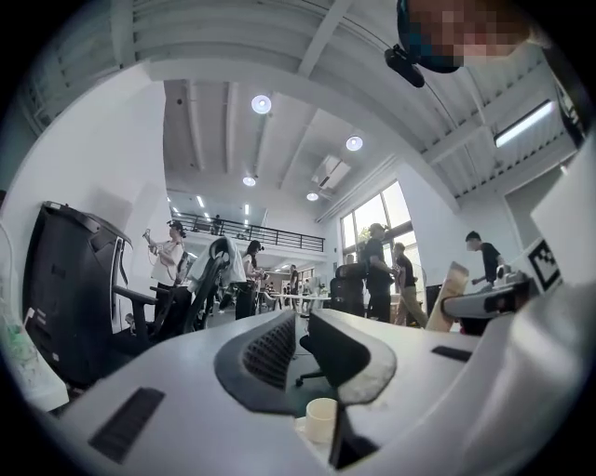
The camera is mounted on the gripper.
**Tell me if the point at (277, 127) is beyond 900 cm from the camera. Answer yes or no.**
No

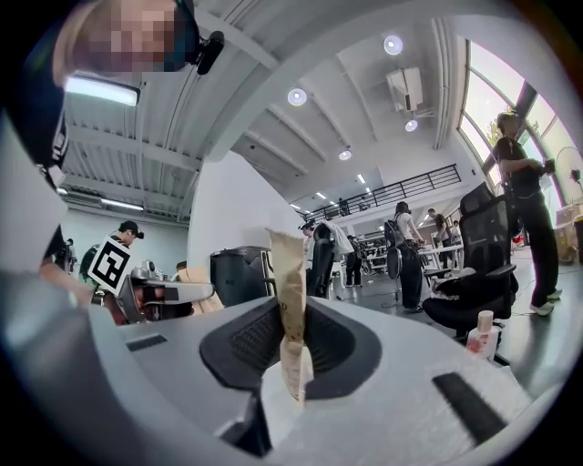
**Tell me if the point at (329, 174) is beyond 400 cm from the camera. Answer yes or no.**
Yes

